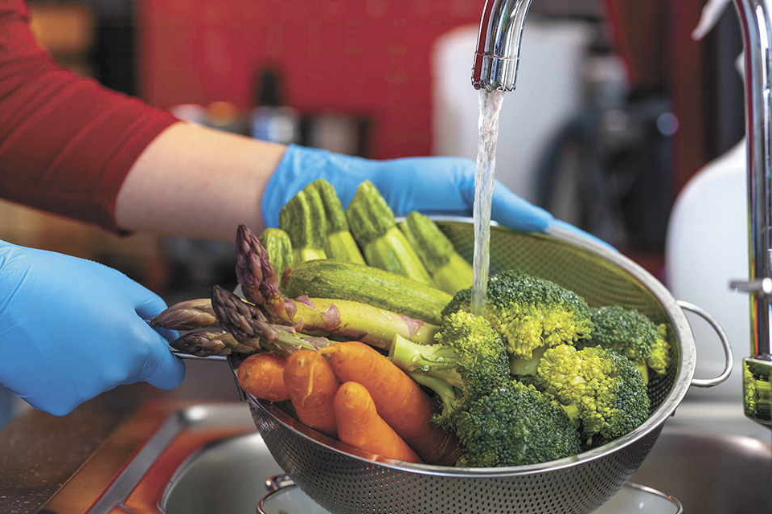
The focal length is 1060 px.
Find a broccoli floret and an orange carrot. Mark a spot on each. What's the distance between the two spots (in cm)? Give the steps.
Broccoli floret: pixel (530, 312), depth ≈ 52.7 cm
Orange carrot: pixel (395, 400), depth ≈ 51.6 cm
Offset across the image ≈ 7.9 cm
Depth offset = 52.7 - 51.6 = 1.1 cm
Straight-line distance = √(offset across the image² + depth offset²) = √(7.9² + 1.1²) = 8.0 cm
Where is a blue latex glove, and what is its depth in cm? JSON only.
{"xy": [404, 188], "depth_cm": 73.6}
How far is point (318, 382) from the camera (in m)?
0.48
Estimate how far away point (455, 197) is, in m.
0.73
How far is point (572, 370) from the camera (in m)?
0.51
